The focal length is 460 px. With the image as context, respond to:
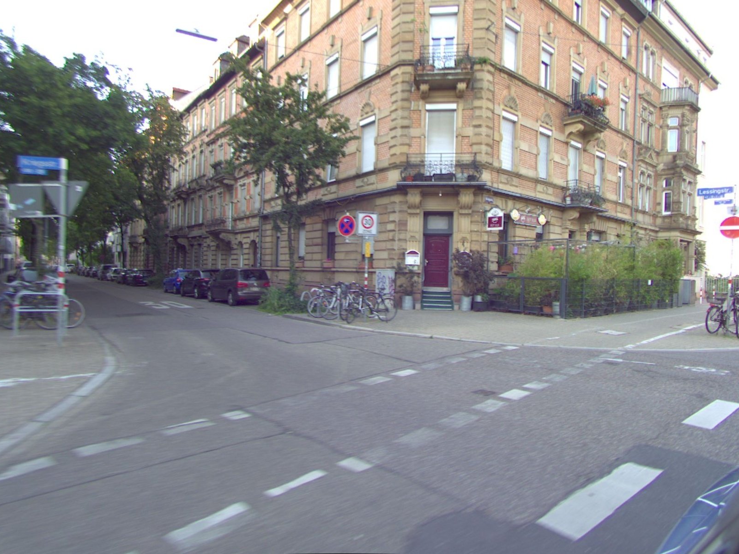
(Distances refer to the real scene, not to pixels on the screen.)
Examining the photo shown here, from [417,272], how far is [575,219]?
941cm

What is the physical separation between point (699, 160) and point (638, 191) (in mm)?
7175

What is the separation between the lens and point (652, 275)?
19.7 metres

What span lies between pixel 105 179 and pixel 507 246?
26.5 meters

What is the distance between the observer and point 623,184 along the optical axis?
26129 millimetres

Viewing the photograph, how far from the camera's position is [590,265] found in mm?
15920

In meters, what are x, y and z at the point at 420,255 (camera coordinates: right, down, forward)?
(1.87, -0.77, 17.19)

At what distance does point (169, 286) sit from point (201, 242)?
894cm

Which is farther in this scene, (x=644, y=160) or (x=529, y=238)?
(x=644, y=160)

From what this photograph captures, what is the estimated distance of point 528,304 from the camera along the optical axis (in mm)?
15971

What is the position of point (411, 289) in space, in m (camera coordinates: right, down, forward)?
(1.54, 0.45, 17.03)

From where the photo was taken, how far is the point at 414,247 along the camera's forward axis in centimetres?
1724

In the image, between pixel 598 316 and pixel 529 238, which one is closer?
pixel 598 316

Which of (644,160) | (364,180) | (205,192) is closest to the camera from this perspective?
(364,180)

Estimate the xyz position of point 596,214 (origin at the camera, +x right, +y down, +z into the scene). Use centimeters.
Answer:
(1056, -281, 2204)

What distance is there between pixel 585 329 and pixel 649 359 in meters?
3.97

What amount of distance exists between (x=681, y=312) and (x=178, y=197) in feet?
122

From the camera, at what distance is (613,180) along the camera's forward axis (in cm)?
2467

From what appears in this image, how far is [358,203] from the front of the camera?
19370 millimetres

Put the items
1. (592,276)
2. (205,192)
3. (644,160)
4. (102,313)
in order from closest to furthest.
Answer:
(102,313) → (592,276) → (644,160) → (205,192)

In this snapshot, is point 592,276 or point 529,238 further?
point 529,238

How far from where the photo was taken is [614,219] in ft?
80.9

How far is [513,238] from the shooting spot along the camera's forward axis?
18775 mm
